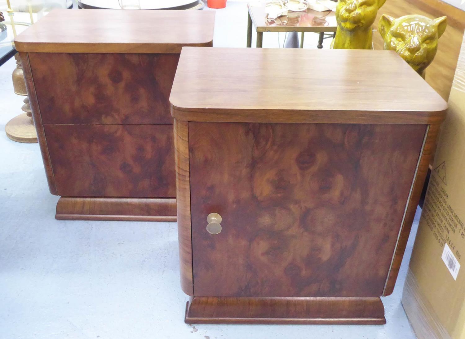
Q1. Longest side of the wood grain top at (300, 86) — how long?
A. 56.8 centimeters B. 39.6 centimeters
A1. A

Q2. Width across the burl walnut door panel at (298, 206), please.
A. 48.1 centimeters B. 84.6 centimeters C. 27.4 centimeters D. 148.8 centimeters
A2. A

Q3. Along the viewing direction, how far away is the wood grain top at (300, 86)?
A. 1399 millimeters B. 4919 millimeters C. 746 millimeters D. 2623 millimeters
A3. A

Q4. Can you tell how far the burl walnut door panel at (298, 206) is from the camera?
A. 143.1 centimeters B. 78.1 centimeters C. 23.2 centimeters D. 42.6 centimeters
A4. A

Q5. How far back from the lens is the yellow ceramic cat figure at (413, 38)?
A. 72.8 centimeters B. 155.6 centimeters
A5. B

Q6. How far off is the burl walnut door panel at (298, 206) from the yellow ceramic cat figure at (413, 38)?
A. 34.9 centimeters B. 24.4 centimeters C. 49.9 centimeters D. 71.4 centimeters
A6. C

